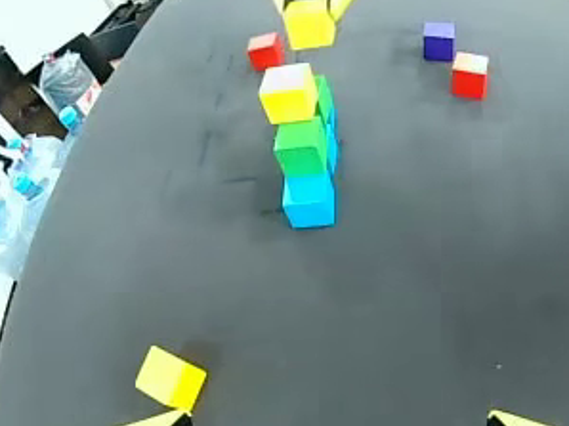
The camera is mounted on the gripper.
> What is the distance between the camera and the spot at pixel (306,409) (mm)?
~223 mm
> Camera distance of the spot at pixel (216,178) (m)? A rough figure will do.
~0.35 m
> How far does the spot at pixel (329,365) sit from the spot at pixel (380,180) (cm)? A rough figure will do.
~15 cm
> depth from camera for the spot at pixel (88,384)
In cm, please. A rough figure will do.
~28 cm
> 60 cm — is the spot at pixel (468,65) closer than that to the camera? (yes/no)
yes
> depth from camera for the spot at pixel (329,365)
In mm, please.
~235 mm
